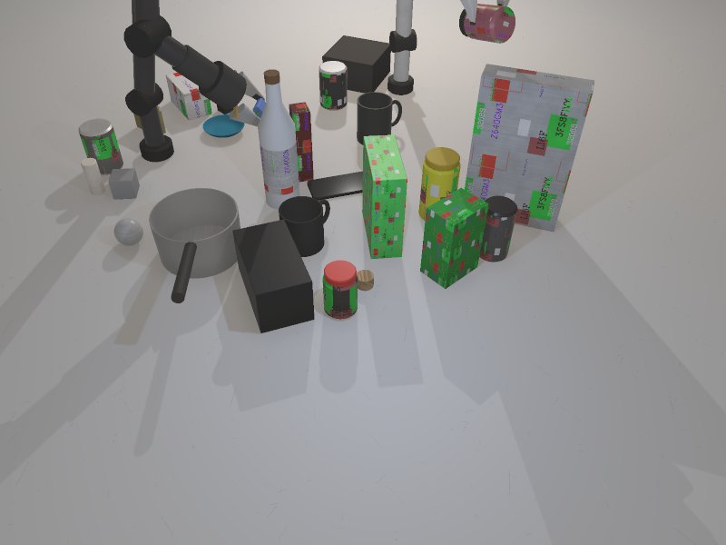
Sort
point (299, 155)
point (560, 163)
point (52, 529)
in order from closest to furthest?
1. point (52, 529)
2. point (560, 163)
3. point (299, 155)

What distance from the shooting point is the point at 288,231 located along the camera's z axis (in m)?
1.195

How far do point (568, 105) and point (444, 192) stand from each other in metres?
0.288

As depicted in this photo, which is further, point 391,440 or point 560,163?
point 560,163

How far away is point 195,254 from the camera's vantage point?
1.197 m

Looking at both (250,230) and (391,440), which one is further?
(250,230)

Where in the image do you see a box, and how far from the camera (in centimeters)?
(526,140), 123.8 centimeters

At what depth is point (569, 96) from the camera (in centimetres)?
115.5

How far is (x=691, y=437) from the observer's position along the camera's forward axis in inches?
39.09

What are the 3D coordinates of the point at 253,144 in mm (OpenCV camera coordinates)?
(-274, -319, 1594)

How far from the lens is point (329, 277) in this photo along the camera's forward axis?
1.104 meters

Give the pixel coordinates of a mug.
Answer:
[375, 117]

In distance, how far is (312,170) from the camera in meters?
1.467

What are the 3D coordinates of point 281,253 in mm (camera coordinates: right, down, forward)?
(-146, -34, 1148)

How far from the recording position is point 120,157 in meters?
1.494

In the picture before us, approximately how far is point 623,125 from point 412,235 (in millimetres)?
746

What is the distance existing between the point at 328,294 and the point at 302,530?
15.85 inches

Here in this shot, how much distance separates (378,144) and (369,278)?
0.864 feet

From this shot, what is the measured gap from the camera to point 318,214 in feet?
4.261
